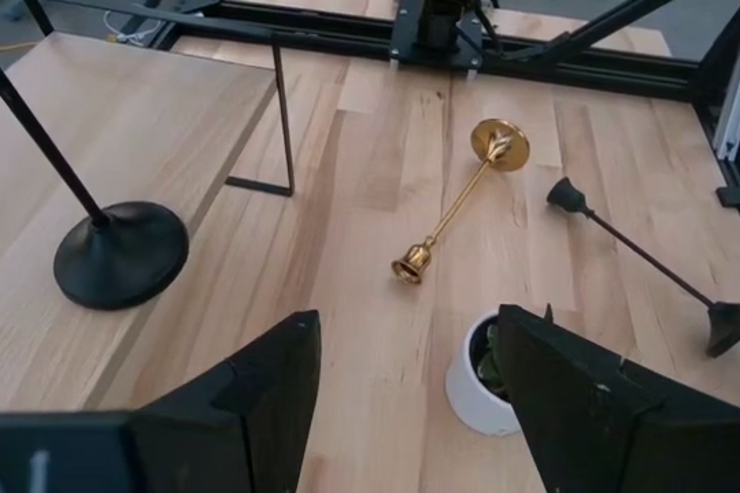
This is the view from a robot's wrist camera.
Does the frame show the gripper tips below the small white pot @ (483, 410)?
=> Nope
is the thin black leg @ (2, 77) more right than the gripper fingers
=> Nope
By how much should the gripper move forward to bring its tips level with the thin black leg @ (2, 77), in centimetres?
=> Roughly 6.6 centimetres
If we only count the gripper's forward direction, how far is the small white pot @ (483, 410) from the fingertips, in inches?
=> Roughly 6.2 inches
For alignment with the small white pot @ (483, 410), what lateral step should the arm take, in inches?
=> 2.6 inches right
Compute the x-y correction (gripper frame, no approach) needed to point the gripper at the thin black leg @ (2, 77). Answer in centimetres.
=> 13.9 centimetres left, then 6.0 centimetres up
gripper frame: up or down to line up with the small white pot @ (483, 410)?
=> Down
